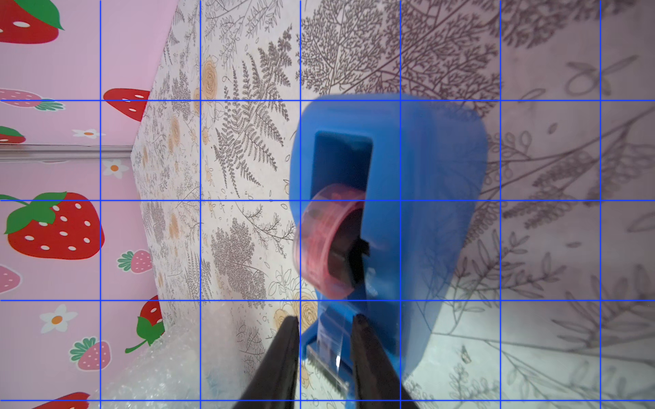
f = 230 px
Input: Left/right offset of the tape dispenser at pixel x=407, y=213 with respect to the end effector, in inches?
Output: 0.8 inches right
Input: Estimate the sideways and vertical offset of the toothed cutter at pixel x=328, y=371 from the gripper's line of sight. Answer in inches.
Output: 0.1 inches right, 0.7 inches down
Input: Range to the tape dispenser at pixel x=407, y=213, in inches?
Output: 2.3 inches
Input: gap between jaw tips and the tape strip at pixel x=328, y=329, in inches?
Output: 0.6 inches
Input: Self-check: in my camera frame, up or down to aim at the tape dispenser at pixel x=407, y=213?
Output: Up
